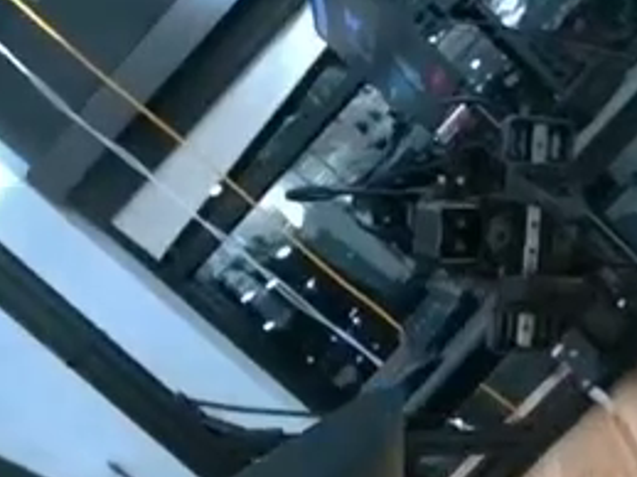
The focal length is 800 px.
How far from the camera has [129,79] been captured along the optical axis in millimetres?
3703

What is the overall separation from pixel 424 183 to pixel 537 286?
0.425 ft

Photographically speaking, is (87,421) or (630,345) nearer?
(630,345)

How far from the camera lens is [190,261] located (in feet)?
12.60

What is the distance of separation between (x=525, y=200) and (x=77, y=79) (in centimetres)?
342.8

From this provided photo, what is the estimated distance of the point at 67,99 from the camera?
3765 mm

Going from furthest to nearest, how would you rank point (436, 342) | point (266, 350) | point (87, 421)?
point (266, 350), point (87, 421), point (436, 342)

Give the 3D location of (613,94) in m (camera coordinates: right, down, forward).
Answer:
(0.464, -0.231, 1.205)

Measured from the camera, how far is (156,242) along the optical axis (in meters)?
3.82

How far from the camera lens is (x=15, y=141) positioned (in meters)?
3.82

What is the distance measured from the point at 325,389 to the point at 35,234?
1.41m

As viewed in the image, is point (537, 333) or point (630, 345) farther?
point (630, 345)

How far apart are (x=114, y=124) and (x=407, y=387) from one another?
9.304 feet

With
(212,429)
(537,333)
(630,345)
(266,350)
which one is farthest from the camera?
(266,350)

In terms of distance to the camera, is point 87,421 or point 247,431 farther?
point 87,421

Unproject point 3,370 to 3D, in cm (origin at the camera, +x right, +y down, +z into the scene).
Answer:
(-120.6, 52.8, 350.5)

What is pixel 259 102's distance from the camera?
3694 millimetres

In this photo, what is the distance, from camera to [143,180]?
3794 millimetres

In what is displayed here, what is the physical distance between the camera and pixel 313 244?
147.63 inches

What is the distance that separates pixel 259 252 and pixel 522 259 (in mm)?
3225

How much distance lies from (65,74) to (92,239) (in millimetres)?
712

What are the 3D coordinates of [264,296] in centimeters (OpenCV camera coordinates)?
(-22.4, 26.6, 379.3)

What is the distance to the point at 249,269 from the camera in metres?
3.80
